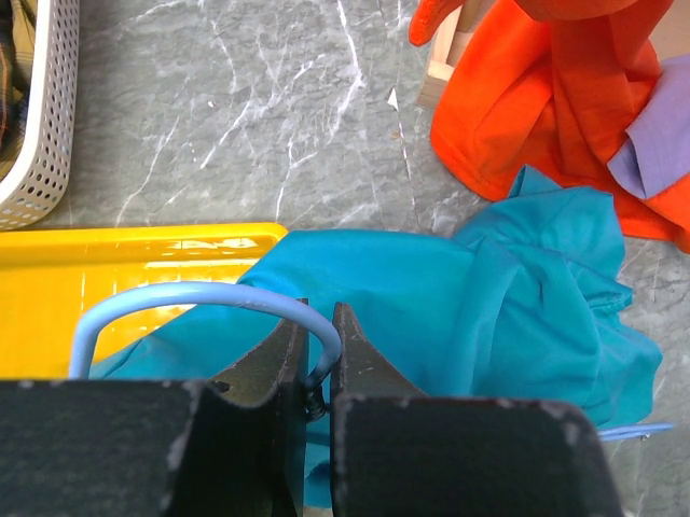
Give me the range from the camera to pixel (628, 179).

Somewhere near 0.355 meters.

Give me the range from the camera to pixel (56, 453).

Somewhere near 0.031 meters.

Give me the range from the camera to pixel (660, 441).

Somewhere near 0.370 meters.

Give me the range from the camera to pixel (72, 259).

Somewhere near 0.351 meters.

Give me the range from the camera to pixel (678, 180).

Somewhere near 0.359 meters.

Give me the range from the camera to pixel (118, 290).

Somewhere near 0.366 meters.

